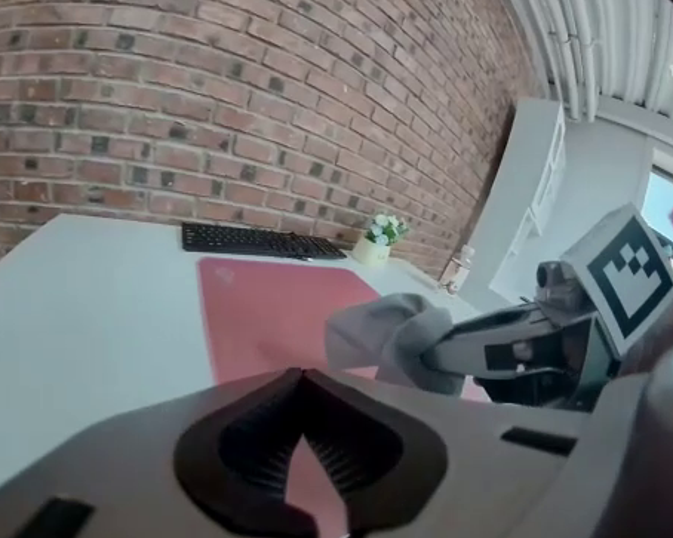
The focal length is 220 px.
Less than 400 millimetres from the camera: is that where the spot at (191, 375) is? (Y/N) Y
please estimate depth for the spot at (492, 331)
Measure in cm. 14.2 centimetres
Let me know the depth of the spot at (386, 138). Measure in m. 0.698 metres
